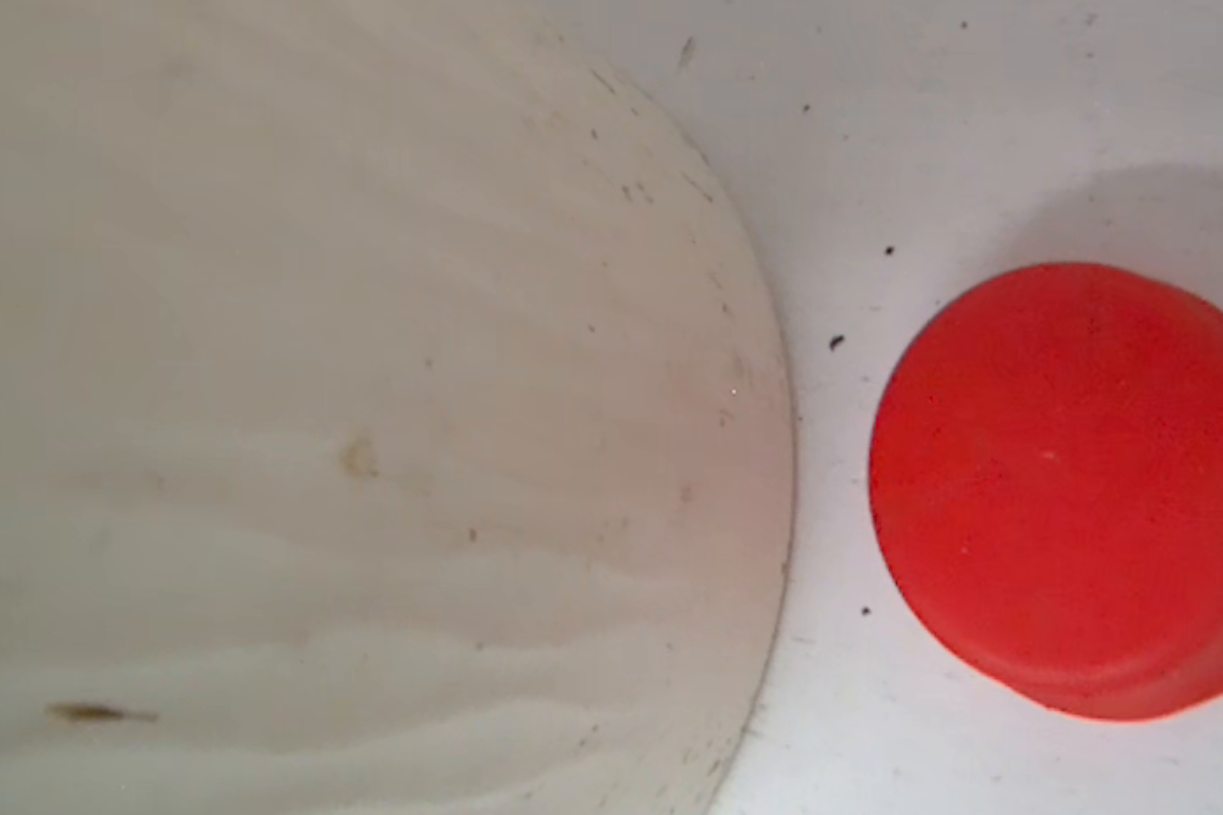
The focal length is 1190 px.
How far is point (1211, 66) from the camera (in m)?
0.219
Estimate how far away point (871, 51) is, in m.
0.258
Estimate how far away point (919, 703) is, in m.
0.221
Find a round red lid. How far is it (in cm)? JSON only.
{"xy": [1098, 486], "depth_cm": 18.3}
